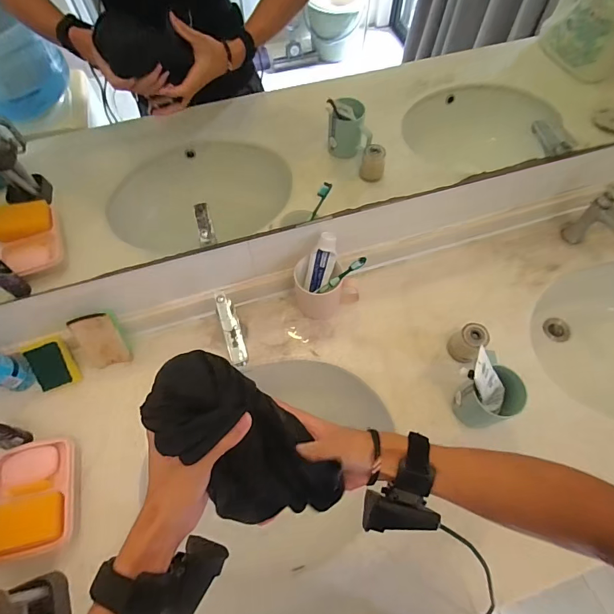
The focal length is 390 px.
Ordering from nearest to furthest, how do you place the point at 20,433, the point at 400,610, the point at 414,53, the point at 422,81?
the point at 400,610
the point at 20,433
the point at 422,81
the point at 414,53

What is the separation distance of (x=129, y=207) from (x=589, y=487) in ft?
3.097

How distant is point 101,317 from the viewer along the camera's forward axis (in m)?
0.631

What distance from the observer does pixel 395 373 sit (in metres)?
0.704

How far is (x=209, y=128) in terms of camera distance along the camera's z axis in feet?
3.263

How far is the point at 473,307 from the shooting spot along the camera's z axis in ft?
2.577

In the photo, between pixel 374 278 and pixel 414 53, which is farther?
pixel 414 53

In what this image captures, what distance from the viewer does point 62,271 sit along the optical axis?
0.788 meters

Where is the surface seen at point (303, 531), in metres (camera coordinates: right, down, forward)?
(-0.006, 0.345, 0.606)

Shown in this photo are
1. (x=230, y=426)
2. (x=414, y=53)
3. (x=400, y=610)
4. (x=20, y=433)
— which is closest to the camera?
(x=230, y=426)

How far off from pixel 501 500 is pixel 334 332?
1.347ft

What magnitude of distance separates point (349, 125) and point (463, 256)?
37.6 centimetres

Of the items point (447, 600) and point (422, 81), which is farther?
point (422, 81)

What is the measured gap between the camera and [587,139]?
980 millimetres

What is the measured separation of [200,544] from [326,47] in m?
2.667

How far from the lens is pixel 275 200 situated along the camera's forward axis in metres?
0.922

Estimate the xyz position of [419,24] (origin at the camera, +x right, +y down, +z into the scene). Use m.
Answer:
(0.572, -1.438, 2.003)

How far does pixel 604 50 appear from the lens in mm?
1008

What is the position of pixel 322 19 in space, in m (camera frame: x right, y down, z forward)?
(0.087, -1.654, 2.266)

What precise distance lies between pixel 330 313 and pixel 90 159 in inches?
26.43

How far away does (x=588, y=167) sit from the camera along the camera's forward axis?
3.384 feet

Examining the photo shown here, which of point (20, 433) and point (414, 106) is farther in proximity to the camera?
point (414, 106)

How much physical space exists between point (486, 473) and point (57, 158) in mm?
1013
